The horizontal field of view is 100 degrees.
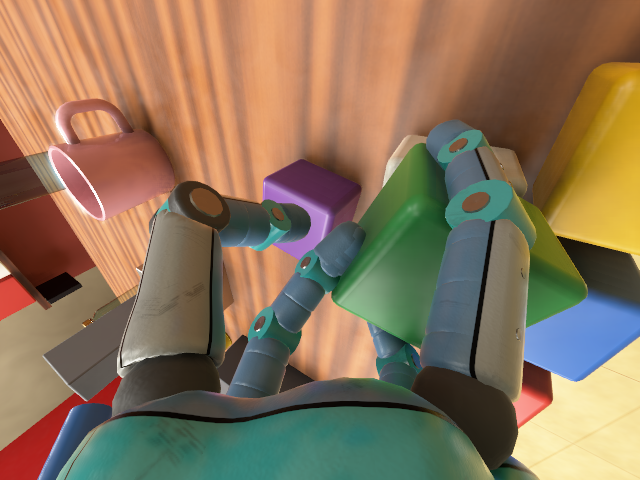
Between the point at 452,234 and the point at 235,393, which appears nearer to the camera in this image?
the point at 452,234

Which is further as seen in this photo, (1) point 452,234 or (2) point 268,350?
(2) point 268,350

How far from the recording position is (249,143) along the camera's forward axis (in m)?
0.243

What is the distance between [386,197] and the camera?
0.101 m

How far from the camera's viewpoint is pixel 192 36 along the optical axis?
21.6 cm

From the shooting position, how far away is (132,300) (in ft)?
1.156

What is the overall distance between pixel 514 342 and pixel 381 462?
3.3 cm

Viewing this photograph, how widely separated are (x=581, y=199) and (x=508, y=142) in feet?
0.187

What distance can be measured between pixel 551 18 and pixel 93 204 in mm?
425

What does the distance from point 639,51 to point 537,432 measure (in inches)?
76.28

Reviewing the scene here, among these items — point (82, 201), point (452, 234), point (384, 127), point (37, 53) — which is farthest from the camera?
point (37, 53)

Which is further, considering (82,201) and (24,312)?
(24,312)

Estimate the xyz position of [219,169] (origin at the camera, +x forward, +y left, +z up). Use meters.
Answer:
(0.285, 0.107, 0.075)

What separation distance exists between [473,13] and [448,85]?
30 mm

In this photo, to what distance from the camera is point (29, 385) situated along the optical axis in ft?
7.833

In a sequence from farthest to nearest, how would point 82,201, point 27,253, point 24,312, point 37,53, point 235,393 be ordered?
1. point 24,312
2. point 27,253
3. point 37,53
4. point 82,201
5. point 235,393

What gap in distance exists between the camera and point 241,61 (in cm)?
20.4

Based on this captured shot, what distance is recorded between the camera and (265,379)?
8.6 cm

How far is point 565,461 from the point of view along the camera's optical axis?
138.0 centimetres

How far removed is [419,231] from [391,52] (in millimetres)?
129

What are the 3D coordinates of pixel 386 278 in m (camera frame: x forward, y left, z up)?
(0.090, -0.023, -0.013)

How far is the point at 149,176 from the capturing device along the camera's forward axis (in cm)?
30.5

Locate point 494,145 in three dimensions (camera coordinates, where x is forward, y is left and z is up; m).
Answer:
(0.148, -0.097, 0.052)
